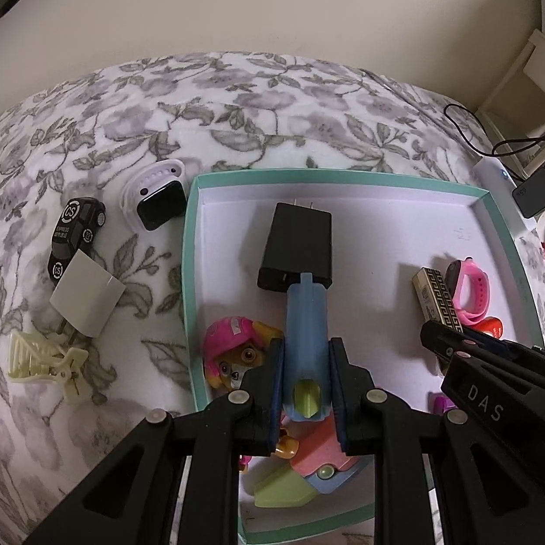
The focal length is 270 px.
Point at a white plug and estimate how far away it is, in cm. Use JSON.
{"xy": [86, 299], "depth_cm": 12.1}
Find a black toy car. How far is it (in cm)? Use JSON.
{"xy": [76, 234], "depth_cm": 13.6}
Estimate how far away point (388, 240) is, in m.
0.206
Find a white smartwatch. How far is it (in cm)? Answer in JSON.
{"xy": [156, 194], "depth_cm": 15.1}
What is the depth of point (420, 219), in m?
0.224
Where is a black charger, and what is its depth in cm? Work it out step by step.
Location: (298, 247)
Edge pixels: (265, 244), (332, 256)
Span in the image = sqrt((332 - 265)^2 + (256 - 244)^2) = 68 px
Actual span: about 4.0 cm
Distance from the camera = focal length * actual span / span in the image = 270 * 4.0 / 68 = 15.9 cm
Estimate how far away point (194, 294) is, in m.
0.145
